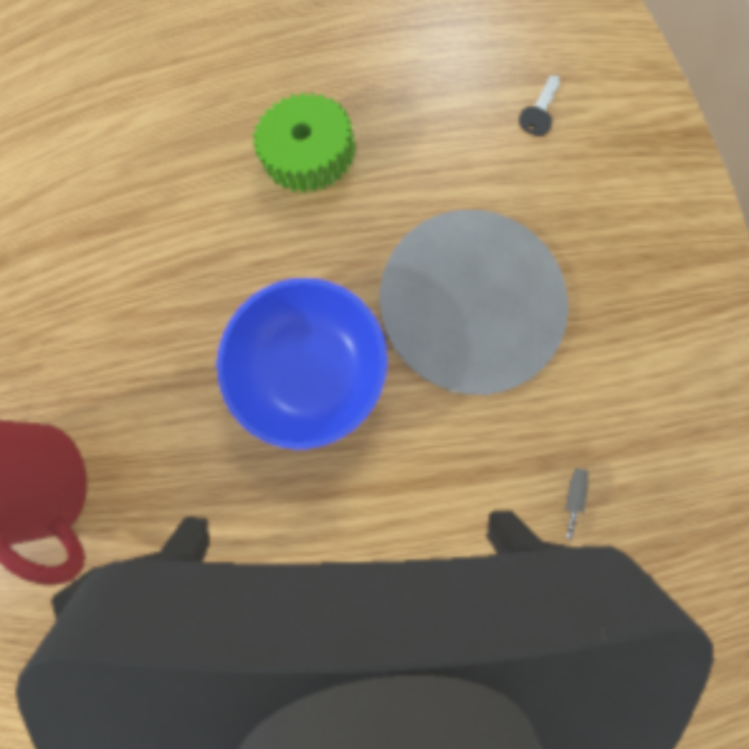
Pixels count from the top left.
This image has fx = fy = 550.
Q1. Check: the mug at (8, 492) lies to the left of the end effector?
A1. Yes.

Q2. In gripper coordinates, how is the gear at (312, 155) offset from the fingertips?
A2. Go 1.0 cm to the left, 13.2 cm up and 15.4 cm forward.

Q3. What's the camera depth reading for the mug at (8, 492)?
A3. Maybe 23.2 cm.

